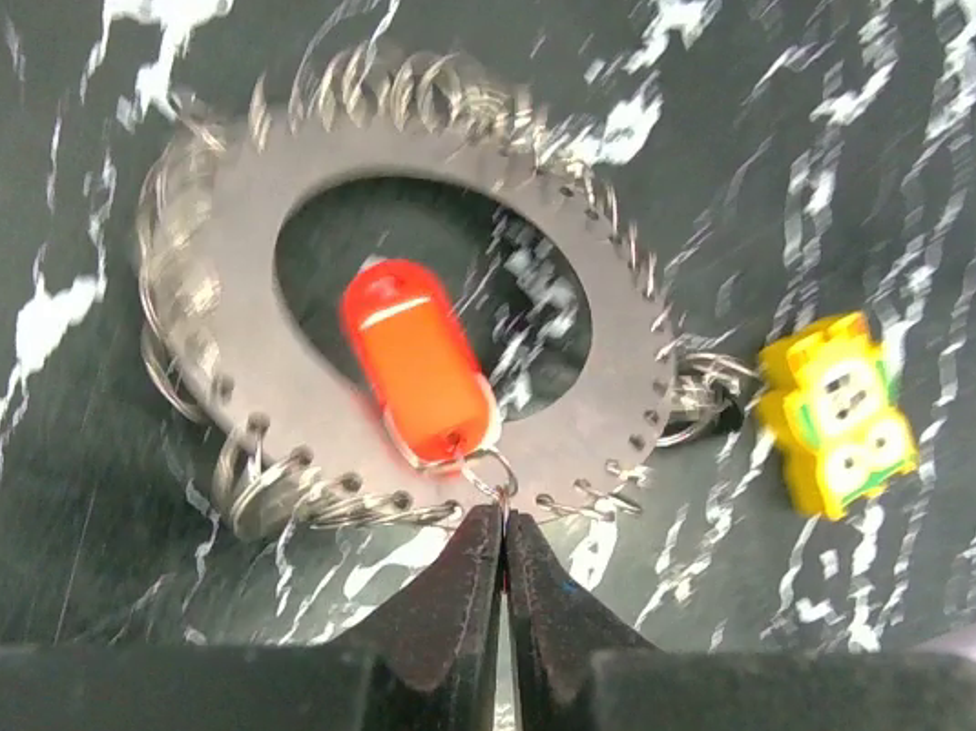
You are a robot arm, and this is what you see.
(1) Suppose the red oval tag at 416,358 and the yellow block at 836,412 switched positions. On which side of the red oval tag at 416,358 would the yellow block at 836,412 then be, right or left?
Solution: left
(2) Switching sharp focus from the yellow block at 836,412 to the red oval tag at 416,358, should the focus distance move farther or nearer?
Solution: nearer
